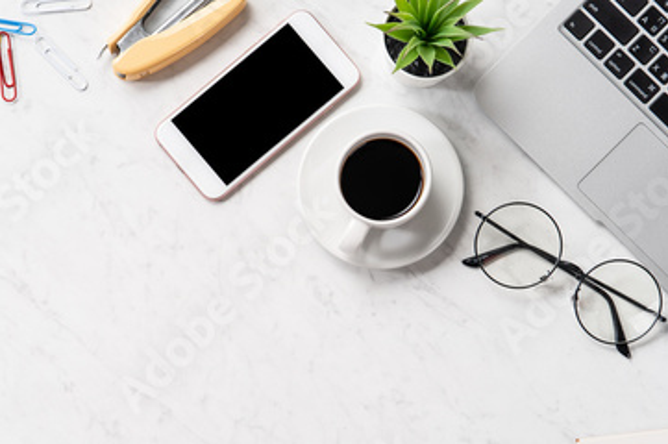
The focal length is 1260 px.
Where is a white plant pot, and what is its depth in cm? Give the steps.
Position in the image: (422, 80)
Edges: (387, 71), (465, 63)
Span in pixels = √((465 - 387)² + (71 - 63)²) = 78 px
Actual span ≈ 5.5 cm
Depth = focal length · actual span / span in pixels = 1260 · 5.5 / 78 = 88.8 cm
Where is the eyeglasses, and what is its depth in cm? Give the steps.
Position in the image: (596, 289)
Edges: (476, 213), (655, 324)
Span in pixels = √((655 - 476)² + (324 - 213)²) = 211 px
Actual span ≈ 15.0 cm
Depth = focal length · actual span / span in pixels = 1260 · 15.0 / 211 = 89.6 cm
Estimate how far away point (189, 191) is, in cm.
91.4
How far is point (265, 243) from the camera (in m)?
0.91
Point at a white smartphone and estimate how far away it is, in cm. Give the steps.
Position in the image: (258, 106)
Edges: (182, 169), (334, 41)
Span in pixels = √((334 - 182)² + (169 - 41)²) = 199 px
Actual span ≈ 14.1 cm
Depth = focal length · actual span / span in pixels = 1260 · 14.1 / 199 = 89.3 cm
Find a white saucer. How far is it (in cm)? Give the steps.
Position in the image: (337, 213)
Edges: (306, 152), (454, 224)
Span in pixels = √((454 - 306)² + (224 - 152)²) = 165 px
Actual span ≈ 11.6 cm
Depth = focal length · actual span / span in pixels = 1260 · 11.6 / 165 = 88.6 cm
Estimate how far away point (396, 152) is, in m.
0.86
